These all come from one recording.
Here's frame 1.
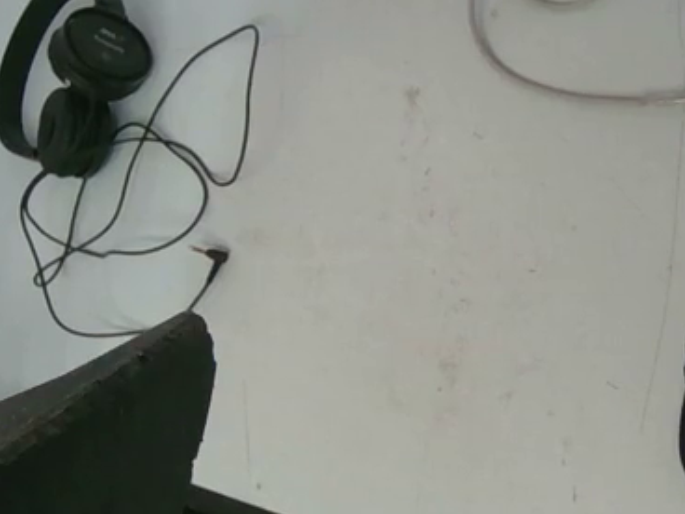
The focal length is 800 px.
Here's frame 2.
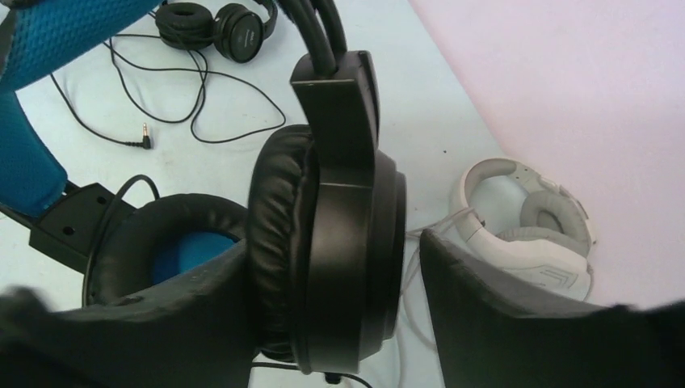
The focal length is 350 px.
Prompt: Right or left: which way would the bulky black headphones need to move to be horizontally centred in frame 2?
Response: Right.

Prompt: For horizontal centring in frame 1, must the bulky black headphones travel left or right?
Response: Right.

